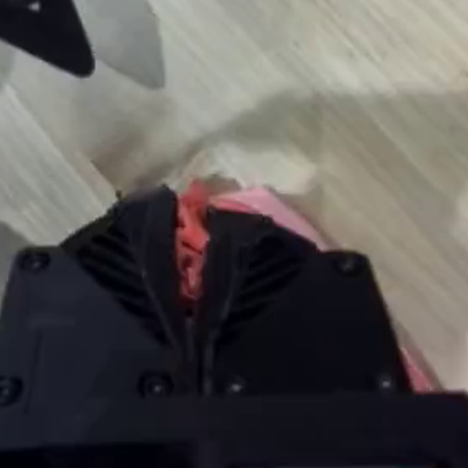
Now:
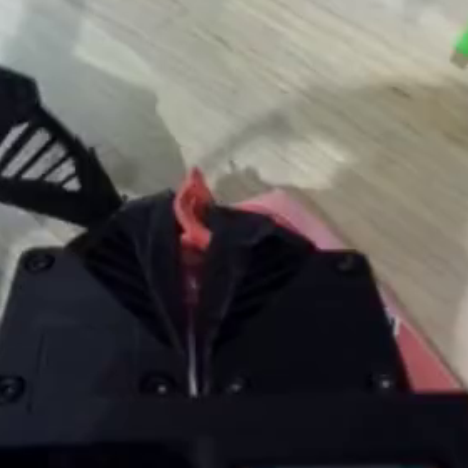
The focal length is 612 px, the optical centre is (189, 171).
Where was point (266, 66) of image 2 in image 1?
[338, 21]
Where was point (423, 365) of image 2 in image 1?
[431, 374]
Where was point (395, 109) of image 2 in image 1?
[467, 100]
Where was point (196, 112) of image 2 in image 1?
[249, 55]
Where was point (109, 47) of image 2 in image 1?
out of view
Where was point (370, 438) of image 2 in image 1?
on the gripper
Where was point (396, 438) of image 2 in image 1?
on the gripper
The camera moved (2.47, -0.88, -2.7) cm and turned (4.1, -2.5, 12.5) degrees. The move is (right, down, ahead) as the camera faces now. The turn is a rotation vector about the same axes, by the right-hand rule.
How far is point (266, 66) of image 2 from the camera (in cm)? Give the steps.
Match in image 1: (338, 21)
Lens distortion: small
With the camera's turn undone = (338, 21) rotated by (-4.1, 2.5, -12.5) degrees = (332, 34)
Disparity in x = 332 - 266 = 66 px
Pixels from centre = 332 - 189 = 143 px
Depth = (focal length × move right - pixels from centre × move ahead) / disparity = (612 × 2.47 - 143 × (-2.7)) / 66 = (1511.64 - (-386.1)) / 66 = 1897.74 / 66 = 28.8 cm
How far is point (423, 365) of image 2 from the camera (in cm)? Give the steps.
Match in image 1: (431, 374)
Lens distortion: small
With the camera's turn undone = (431, 374) rotated by (-4.1, 2.5, -12.5) degrees = (514, 365)
Disparity in x = 514 - 423 = 91 px
Pixels from centre = 514 - 189 = 325 px
Depth = (focal length × move right - pixels from centre × move ahead) / disparity = (612 × 2.47 - 325 × (-2.7)) / 91 = (1511.64 - (-877.5)) / 91 = 2389.14 / 91 = 26.3 cm
